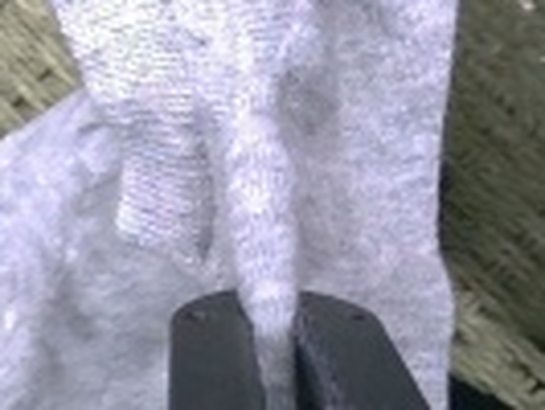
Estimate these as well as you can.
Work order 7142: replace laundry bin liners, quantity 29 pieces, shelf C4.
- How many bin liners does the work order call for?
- The work order calls for 29 pieces.
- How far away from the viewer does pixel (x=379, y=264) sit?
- approx. 133 millimeters
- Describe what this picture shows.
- A dark two-fingered gripper is pinching a fold of pale grey knitted fabric, with a brownish, textured surface visible behind it.
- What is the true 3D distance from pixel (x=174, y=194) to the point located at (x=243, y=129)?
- approx. 18 millimeters
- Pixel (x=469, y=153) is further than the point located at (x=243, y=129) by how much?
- approx. 141 millimeters
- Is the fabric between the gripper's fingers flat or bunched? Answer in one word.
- Bunched
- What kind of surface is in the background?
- It is a brownish-green surface with a rough, woven-looking texture.
